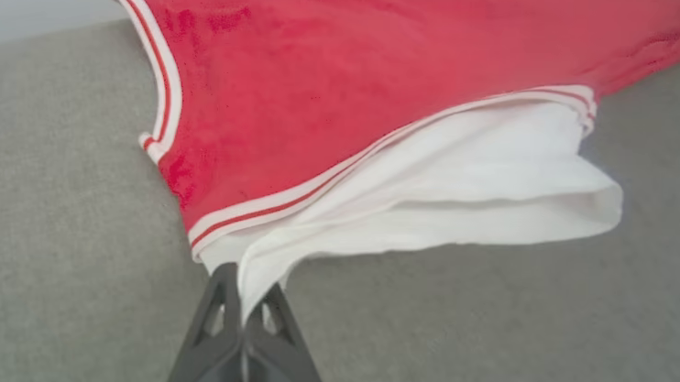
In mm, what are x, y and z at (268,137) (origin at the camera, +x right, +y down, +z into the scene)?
(-39, -29, 246)

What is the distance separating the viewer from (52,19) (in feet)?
1.43

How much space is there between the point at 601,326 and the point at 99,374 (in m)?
0.24

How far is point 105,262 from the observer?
208 mm

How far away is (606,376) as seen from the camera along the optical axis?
227 millimetres

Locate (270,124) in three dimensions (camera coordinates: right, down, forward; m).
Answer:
(-0.038, -0.037, 0.251)

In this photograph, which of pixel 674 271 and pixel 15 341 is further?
pixel 674 271

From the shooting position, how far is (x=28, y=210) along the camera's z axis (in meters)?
0.22

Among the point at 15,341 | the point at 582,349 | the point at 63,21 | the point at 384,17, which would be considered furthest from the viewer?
the point at 63,21

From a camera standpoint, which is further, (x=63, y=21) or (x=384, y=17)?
(x=63, y=21)

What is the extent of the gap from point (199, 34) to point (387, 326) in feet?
0.70

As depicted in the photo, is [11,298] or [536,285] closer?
[11,298]

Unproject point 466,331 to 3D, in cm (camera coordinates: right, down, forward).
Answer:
(5.8, 6.6, 22.4)

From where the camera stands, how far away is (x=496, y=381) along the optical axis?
0.707ft

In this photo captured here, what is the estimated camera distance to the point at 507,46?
0.33 meters

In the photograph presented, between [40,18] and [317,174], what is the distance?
0.40 metres

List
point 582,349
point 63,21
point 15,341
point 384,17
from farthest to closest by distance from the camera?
point 63,21 > point 384,17 > point 582,349 > point 15,341

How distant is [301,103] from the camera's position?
0.855ft

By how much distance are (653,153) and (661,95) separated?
0.189 feet

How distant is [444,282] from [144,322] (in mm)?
146

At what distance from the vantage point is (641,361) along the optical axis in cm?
23.5

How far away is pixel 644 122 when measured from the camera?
1.050 ft

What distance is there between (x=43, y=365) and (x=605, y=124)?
34.4cm
